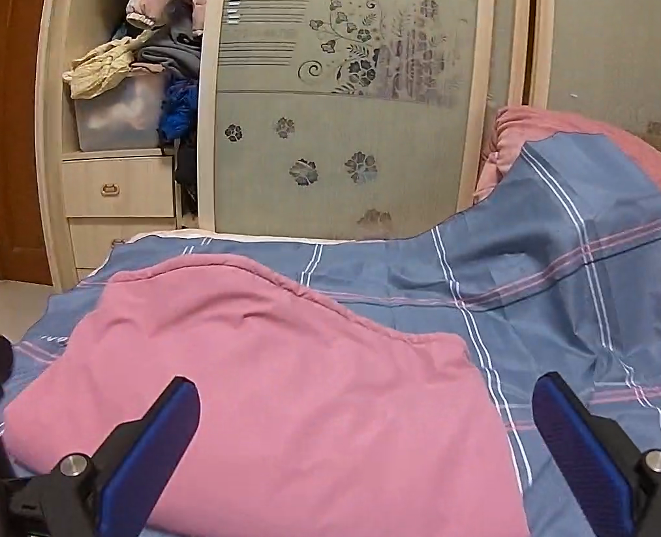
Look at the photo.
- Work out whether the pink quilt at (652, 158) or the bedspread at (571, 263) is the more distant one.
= pink quilt
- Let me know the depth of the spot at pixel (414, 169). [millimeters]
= 1120
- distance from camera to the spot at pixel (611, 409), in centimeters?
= 45.3
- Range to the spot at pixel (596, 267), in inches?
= 23.9
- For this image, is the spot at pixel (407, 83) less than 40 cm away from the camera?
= no
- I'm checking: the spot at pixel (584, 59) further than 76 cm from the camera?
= yes
